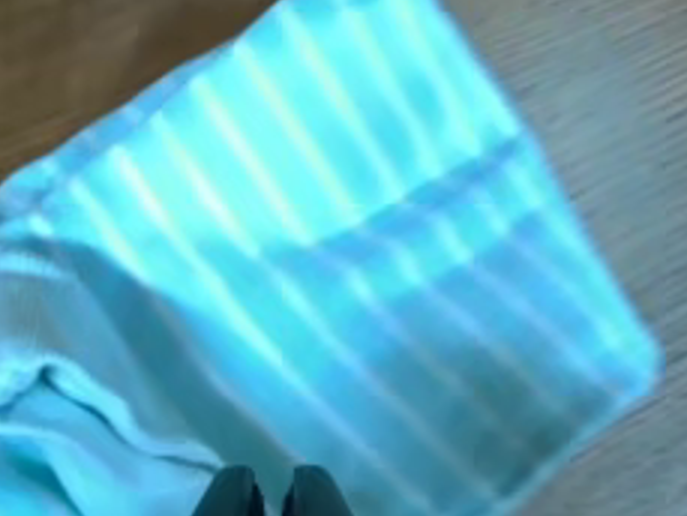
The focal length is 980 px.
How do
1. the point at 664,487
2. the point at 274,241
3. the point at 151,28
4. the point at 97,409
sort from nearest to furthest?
the point at 97,409 < the point at 274,241 < the point at 151,28 < the point at 664,487

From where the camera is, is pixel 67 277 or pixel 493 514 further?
pixel 493 514

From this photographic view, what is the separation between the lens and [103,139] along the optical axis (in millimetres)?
171

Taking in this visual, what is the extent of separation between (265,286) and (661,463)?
0.375ft

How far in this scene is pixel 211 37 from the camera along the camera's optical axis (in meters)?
0.204

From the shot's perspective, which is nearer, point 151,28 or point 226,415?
point 226,415

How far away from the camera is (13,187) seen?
0.168m

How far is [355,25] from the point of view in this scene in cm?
17.7

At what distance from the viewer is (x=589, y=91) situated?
23.8 cm

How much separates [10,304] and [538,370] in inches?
4.03

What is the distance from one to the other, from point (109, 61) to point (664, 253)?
0.458 feet

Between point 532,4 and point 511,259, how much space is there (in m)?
0.074

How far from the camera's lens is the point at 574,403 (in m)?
0.201

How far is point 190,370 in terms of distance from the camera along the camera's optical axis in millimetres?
170

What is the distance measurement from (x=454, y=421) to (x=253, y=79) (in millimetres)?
75

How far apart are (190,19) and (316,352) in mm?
77

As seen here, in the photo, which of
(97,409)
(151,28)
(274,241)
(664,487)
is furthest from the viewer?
(664,487)

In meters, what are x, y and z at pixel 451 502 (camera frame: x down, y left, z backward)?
(0.046, -0.020, -0.190)

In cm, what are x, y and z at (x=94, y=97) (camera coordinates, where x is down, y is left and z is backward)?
(-3.3, 5.1, -19.4)

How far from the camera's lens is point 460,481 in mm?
191

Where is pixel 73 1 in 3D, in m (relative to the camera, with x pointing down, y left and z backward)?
(-0.053, 0.056, -0.194)

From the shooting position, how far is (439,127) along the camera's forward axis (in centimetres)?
18.9
